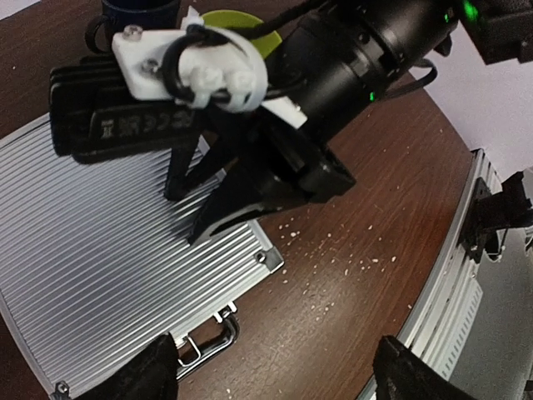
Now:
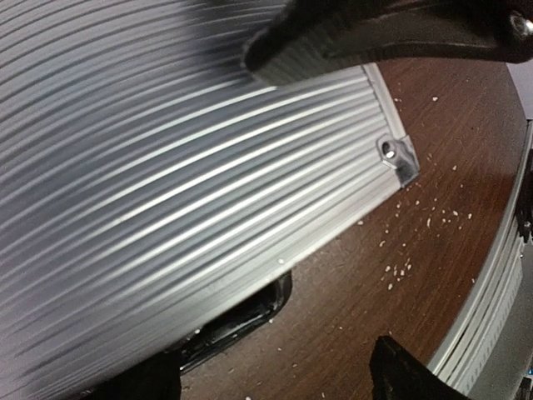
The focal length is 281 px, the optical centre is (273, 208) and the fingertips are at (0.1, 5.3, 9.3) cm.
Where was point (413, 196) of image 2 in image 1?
[328, 257]
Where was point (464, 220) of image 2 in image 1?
[386, 263]
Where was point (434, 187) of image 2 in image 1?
[349, 247]
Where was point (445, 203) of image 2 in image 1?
[363, 255]
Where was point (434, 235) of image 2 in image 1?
[353, 280]
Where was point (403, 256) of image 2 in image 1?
[324, 299]
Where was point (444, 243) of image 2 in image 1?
[365, 284]
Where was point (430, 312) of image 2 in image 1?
[362, 333]
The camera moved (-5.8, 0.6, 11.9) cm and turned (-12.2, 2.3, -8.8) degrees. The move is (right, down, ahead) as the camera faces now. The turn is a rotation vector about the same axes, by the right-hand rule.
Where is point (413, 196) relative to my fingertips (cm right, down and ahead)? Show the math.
Same point in image 1: (328, 257)
Lens distortion: too large to triangulate
Depth by eye ≈ 18.7 cm
Right of the camera ≈ 10.1 cm
Down from the camera ≈ -0.9 cm
Offset = (right, down, depth) - fingertips = (10.1, -0.9, 18.7) - (0.1, 5.3, 9.3) = (10.0, -6.2, 9.4) cm
Between the fingers? no
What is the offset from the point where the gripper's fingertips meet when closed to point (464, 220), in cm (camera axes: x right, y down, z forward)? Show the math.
Same point in image 1: (386, 263)
Lens distortion: too large to triangulate
Depth by eye ≈ 22.3 cm
Right of the camera ≈ 17.9 cm
Down from the camera ≈ 1.1 cm
Offset = (right, down, depth) - fingertips = (17.9, 1.1, 22.3) - (0.1, 5.3, 9.3) = (17.8, -4.2, 13.0) cm
Between the fingers? no
